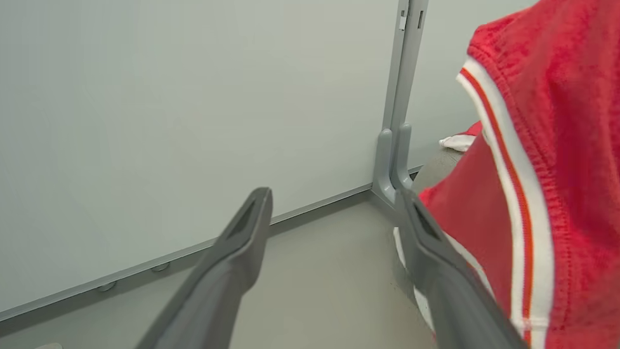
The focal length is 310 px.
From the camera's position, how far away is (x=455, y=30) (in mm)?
742

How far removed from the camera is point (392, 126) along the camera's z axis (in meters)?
0.800

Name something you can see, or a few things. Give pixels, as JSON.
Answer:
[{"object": "garment", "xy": [585, 153]}]

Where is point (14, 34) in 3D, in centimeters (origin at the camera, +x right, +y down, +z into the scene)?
(-36.6, -17.4, 39.3)

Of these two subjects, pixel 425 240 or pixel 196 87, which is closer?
pixel 425 240

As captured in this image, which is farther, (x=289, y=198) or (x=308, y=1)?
(x=289, y=198)

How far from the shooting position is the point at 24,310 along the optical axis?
546 mm

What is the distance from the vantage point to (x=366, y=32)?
0.638 meters

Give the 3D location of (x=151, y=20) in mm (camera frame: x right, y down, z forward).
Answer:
(-223, -218, 460)

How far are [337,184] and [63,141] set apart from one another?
555mm

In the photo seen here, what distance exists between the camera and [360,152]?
2.576ft

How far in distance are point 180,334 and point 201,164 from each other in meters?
0.562

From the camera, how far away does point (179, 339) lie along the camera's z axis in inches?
2.45

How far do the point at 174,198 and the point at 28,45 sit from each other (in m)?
0.304

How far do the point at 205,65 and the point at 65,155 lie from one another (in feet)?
0.838

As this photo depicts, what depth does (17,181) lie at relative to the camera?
1.512 feet

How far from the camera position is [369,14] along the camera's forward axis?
621 millimetres

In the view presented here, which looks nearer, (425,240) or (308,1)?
(425,240)
